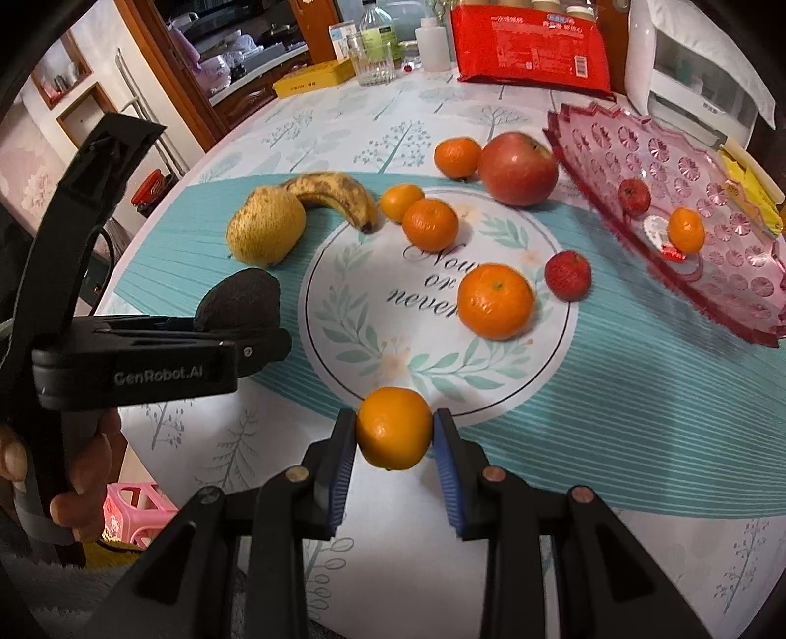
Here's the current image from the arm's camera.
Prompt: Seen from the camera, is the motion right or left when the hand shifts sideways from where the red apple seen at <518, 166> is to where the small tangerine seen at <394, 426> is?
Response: Left.

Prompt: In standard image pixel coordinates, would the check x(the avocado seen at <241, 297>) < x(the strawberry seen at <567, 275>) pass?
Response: Yes.

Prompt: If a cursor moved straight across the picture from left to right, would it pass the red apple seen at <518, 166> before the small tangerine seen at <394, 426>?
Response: No.

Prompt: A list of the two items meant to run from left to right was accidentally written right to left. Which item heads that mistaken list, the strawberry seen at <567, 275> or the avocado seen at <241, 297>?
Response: The strawberry.

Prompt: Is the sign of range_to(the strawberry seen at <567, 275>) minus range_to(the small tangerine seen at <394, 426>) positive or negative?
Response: Positive.

